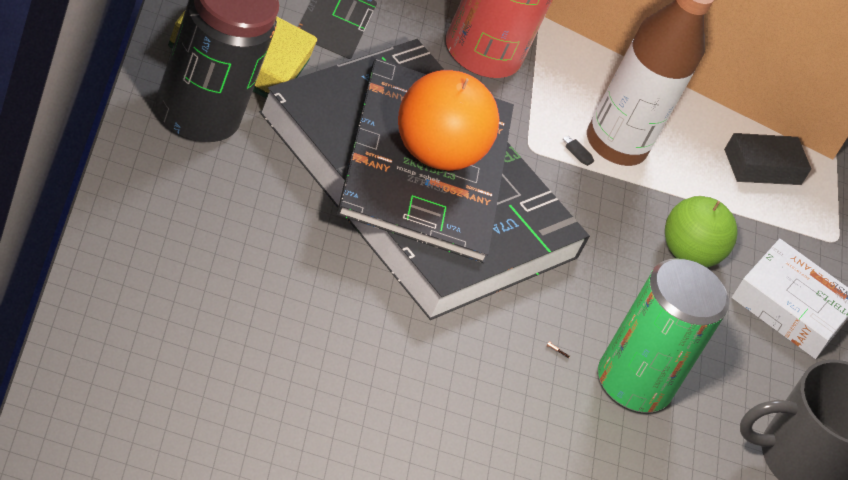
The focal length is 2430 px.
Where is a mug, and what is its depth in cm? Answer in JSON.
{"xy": [800, 431], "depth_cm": 191.1}
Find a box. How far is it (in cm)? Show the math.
Position in the image: (795, 298)
Endpoints: (754, 267), (839, 329)
Apparent size = sqrt((839 - 754)^2 + (329 - 267)^2) = 105 px
True size ≈ 8.8 cm
Distance = focal length * true size / apparent size = 2430 * 8.8 / 105 = 203.7 cm
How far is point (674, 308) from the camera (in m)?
1.86
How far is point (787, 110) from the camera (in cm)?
221.1
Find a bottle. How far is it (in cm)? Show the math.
Position in the image: (649, 82)
Endpoints: (622, 60), (682, 91)
Apparent size = sqrt((682 - 622)^2 + (91 - 60)^2) = 68 px
True size ≈ 5.8 cm
Distance = focal length * true size / apparent size = 2430 * 5.8 / 68 = 207.3 cm
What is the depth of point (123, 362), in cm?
181.7
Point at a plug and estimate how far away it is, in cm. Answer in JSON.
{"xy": [578, 151], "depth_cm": 211.8}
